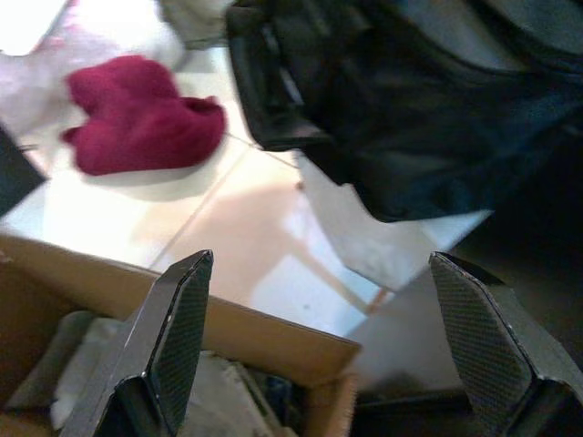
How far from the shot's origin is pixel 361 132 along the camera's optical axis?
1.252ft

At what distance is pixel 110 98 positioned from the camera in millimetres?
825

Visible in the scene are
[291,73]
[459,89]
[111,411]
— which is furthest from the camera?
[291,73]

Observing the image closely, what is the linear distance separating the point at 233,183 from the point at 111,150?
297 mm

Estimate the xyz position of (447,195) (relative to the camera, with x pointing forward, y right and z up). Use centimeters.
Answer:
(43.1, 18.4, 2.4)

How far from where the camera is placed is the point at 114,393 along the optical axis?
63 millimetres

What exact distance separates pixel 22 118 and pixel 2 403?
69.1 cm

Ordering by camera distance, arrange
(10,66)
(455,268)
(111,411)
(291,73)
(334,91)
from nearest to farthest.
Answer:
(111,411) < (455,268) < (334,91) < (291,73) < (10,66)

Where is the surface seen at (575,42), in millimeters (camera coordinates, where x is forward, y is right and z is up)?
(221, 172, 106)

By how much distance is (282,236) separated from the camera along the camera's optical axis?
89.1 centimetres

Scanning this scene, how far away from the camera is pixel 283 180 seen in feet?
3.171

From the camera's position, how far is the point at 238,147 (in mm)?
1003

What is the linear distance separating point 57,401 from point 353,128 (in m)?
0.488

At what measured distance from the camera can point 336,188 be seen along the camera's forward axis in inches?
23.21

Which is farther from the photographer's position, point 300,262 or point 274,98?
point 300,262

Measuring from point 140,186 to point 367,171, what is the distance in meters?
0.678

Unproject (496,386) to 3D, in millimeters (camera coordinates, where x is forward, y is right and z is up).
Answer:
(76, 43, -36)

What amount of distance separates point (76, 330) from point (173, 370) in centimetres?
61.7

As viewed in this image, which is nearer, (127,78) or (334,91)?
(334,91)

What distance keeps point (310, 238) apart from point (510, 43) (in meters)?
0.682

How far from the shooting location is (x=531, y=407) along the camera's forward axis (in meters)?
0.068

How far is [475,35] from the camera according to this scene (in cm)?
25.2

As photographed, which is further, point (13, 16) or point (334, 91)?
point (13, 16)
